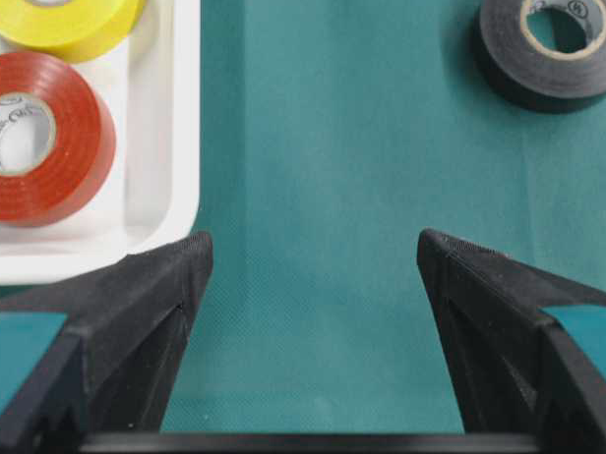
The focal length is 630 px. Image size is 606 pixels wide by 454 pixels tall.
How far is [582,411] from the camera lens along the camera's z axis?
0.081m

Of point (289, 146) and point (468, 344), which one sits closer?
point (468, 344)

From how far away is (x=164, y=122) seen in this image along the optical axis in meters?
0.278

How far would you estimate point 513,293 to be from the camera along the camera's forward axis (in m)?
0.111

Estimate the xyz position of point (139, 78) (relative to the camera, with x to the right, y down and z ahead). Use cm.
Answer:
(-7.5, -6.8, 28.3)

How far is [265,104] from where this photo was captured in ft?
0.918

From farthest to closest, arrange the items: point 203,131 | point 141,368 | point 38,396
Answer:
point 203,131, point 141,368, point 38,396

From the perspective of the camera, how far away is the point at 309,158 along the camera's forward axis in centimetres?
27.4

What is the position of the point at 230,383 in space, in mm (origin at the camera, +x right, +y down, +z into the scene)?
(-29, 64, 254)

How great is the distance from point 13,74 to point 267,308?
0.148 meters

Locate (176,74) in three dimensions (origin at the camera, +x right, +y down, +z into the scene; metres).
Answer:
(-0.049, -0.059, 0.240)

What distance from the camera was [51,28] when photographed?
0.880 feet

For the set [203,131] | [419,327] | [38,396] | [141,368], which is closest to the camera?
[38,396]

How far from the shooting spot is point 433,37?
0.285 meters

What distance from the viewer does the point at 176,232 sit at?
228 mm

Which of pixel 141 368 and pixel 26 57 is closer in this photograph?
pixel 141 368

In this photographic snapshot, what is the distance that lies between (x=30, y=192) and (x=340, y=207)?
0.426 feet

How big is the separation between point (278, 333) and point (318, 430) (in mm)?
41

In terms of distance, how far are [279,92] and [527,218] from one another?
120mm

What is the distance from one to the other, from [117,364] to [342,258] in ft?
0.538

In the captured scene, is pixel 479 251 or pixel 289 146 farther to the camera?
pixel 289 146

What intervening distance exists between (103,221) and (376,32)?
14.9cm

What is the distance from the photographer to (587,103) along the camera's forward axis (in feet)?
0.872
